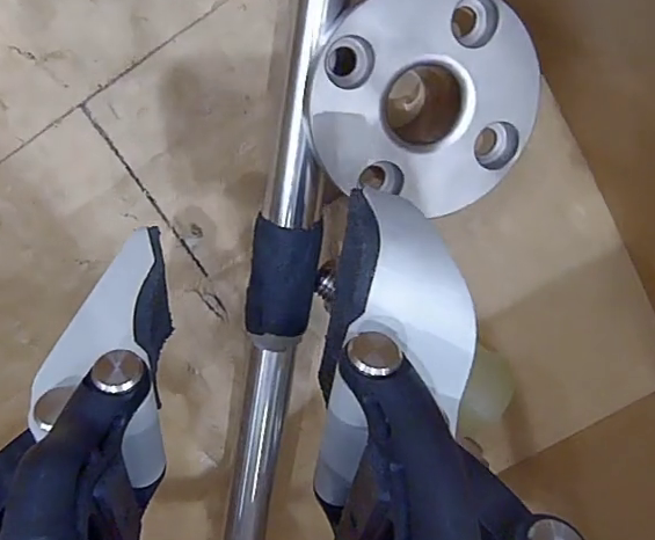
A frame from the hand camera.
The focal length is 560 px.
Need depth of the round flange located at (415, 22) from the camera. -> 0.14 meters from the camera.
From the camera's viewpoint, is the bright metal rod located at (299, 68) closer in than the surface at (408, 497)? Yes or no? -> No.
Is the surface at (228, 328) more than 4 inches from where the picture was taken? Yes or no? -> Yes.
